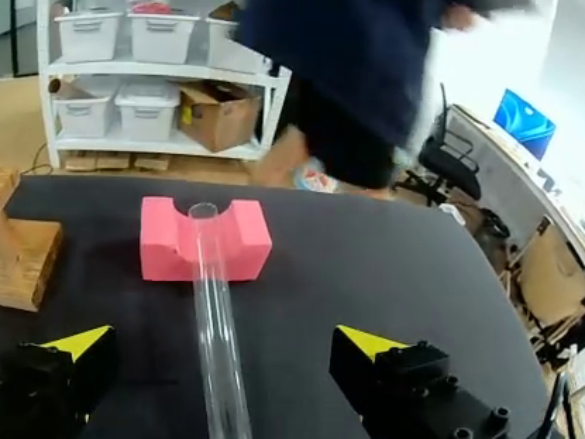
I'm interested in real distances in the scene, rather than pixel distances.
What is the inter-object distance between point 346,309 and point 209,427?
0.427 feet

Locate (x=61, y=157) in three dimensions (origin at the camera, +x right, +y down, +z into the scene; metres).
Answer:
(-1.214, -0.350, 1.219)

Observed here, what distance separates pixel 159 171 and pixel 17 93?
6.433ft

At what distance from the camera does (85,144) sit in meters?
1.18

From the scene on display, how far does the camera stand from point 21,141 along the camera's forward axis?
1248 millimetres

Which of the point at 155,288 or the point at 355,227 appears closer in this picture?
the point at 155,288

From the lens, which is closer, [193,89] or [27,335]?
[27,335]

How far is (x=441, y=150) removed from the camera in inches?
71.93

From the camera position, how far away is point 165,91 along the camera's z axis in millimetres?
1280

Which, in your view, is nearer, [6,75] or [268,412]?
[268,412]

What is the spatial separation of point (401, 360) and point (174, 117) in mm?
1637

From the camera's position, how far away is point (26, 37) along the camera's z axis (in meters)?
1.68

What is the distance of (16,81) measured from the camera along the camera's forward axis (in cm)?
179.2

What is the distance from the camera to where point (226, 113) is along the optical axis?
4.303ft

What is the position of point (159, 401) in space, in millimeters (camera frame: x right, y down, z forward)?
(-65, 97, 124)

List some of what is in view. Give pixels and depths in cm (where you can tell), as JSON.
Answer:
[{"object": "pink block", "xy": [167, 249], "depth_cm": 16.2}, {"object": "clear tube", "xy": [223, 379]}]

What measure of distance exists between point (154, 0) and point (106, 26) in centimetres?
23.3

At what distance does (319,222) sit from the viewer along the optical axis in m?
0.28
